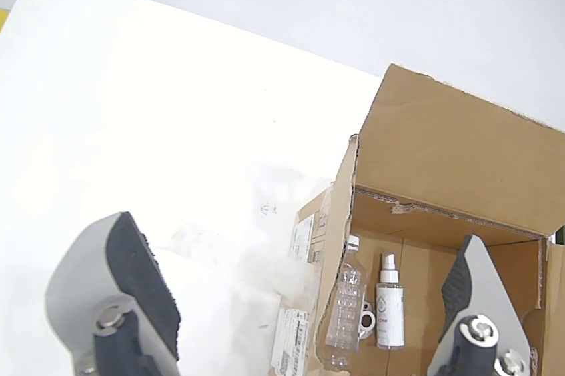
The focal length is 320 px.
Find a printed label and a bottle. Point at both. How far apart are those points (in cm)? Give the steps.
Printed label: at (292, 328), depth: about 36.7 cm
Bottle: at (390, 291), depth: about 46.6 cm
Offset across the image: about 14.1 cm
Depth offset = 46.6 - 36.7 = 9.9 cm
Straight-line distance = sqrt(offset across the image^2 + depth offset^2) = sqrt(14.1^2 + 9.9^2) = 17.2 cm
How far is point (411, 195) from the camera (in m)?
0.354
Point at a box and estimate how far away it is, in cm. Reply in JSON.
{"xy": [437, 167], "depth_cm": 33.1}
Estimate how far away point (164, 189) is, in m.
0.434
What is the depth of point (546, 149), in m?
0.326
